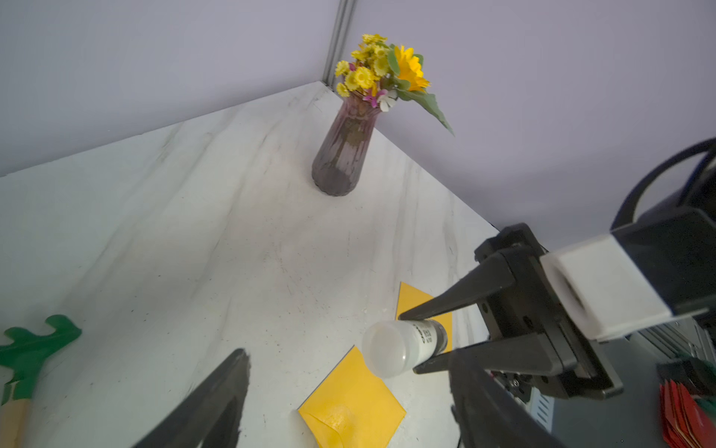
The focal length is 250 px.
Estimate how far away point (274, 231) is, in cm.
44.5
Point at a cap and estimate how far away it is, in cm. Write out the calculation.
Pixel: (385, 349)
Edge pixels: (363, 355), (405, 344)
Apparent span = √((405 − 363)² + (355 − 344)²) = 43 px
Real span ≈ 2.4 cm
Depth = focal length × real span / apparent span = 250 × 2.4 / 43 = 14.0 cm
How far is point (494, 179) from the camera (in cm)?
67.2
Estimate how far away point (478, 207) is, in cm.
73.5
